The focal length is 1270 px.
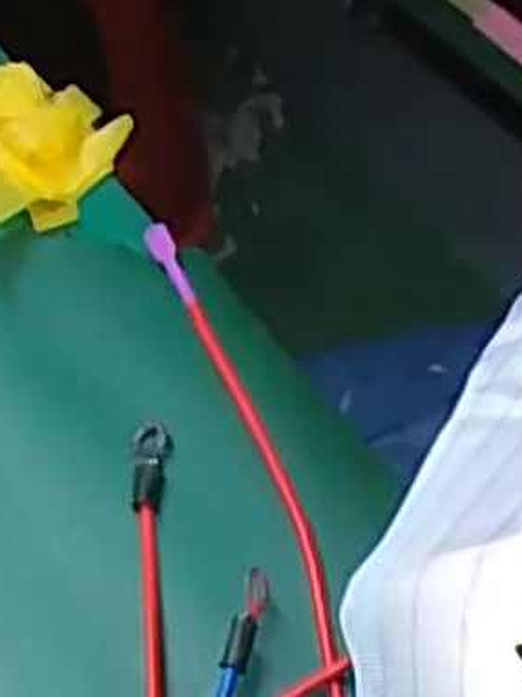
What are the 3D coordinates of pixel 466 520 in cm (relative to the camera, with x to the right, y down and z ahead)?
(4.3, 3.6, 26.3)

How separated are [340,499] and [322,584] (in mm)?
27

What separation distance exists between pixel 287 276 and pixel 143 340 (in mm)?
959

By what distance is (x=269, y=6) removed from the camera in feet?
4.694

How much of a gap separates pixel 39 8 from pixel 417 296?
0.523 metres

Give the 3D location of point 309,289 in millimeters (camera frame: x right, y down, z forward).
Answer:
(50, -61, 1345)

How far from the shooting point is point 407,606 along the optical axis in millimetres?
257

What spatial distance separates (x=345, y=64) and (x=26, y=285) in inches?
45.32

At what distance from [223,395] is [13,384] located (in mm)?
65

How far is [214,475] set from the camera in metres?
0.362

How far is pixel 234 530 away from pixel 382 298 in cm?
101.9

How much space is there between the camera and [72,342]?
393 millimetres

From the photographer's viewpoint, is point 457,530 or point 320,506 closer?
point 457,530

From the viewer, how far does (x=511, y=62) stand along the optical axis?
4.223ft

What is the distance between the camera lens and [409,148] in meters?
1.357

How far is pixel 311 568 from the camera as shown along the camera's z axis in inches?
13.42

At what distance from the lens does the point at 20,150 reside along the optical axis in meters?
0.417

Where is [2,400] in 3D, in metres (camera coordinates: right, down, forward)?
(-0.078, 0.016, 0.382)

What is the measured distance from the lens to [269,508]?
0.353 m
